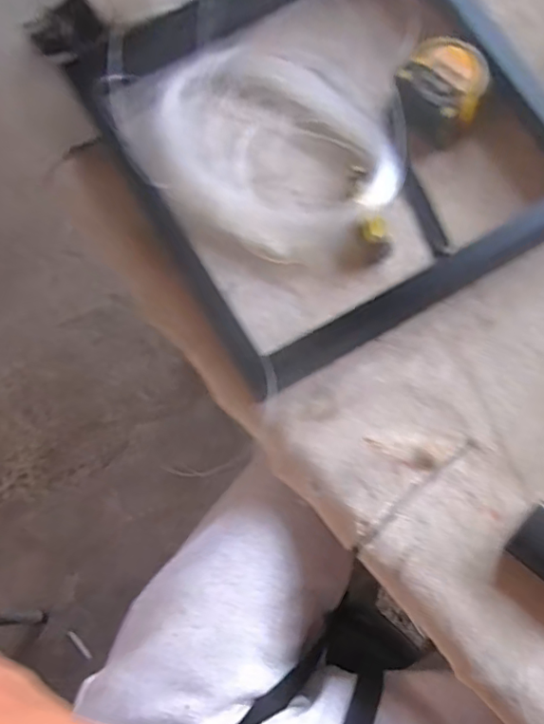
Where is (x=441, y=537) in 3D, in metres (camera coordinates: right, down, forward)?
(0.127, 0.131, 0.391)

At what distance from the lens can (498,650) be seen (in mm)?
351

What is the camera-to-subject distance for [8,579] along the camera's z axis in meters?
1.19

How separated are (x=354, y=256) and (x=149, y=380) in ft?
3.03

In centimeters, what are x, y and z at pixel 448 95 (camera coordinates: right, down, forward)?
(15.2, -21.4, 51.3)

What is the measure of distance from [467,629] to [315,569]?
145mm

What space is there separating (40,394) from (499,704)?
1.27 metres

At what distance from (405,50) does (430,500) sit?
1.232 ft

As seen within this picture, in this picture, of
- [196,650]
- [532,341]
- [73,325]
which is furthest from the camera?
[73,325]

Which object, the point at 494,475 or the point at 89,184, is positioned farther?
the point at 89,184

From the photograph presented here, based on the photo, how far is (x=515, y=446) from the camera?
0.41m

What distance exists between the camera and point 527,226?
0.45 metres

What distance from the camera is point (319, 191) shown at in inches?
21.03

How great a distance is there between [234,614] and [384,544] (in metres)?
0.13

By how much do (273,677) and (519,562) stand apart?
213mm

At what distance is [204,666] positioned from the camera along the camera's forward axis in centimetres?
38.5

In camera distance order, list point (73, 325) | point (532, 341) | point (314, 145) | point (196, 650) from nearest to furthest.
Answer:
point (196, 650)
point (532, 341)
point (314, 145)
point (73, 325)

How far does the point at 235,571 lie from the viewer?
424mm

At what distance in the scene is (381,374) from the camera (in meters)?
0.45

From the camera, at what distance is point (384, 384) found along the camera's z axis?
447 millimetres

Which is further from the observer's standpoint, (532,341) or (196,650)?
(532,341)

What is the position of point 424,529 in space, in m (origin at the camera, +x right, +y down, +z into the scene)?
(0.115, 0.126, 0.396)

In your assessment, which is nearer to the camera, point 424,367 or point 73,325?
point 424,367
